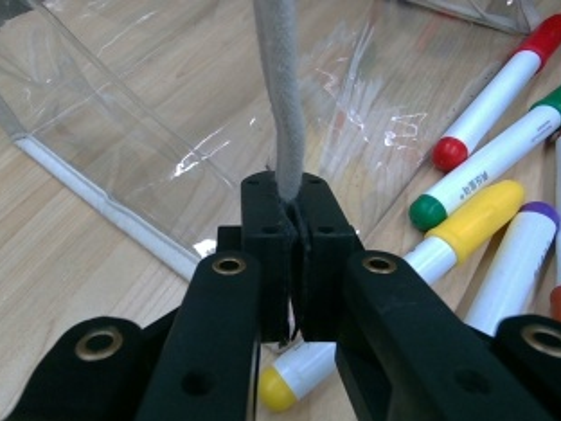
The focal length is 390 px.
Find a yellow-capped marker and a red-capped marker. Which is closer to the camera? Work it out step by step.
Yellow-capped marker: pixel (488, 211), depth ≈ 15.8 cm
Red-capped marker: pixel (461, 139), depth ≈ 18.4 cm
Comparison: 15.8 < 18.4
Closer to the camera: yellow-capped marker
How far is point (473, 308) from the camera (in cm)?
14.3
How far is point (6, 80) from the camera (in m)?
0.27
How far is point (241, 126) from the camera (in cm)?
22.2
